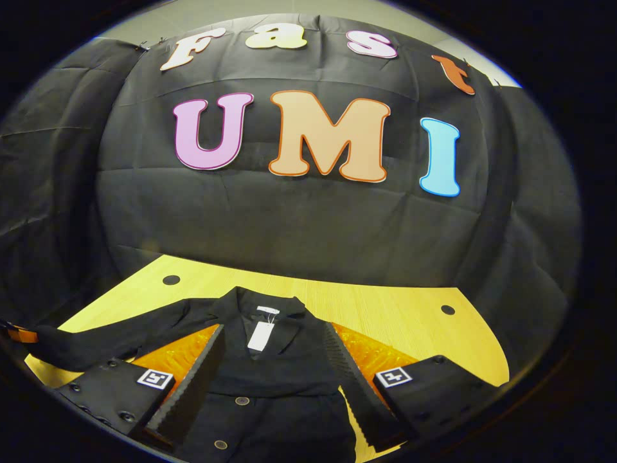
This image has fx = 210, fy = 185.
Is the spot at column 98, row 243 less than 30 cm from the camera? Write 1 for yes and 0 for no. 0
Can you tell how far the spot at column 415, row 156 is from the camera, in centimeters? 59.3
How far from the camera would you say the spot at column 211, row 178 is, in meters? 0.627
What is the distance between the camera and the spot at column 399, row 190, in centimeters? 63.2
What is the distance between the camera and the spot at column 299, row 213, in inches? 26.4
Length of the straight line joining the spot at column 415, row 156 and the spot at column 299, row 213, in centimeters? 44.9
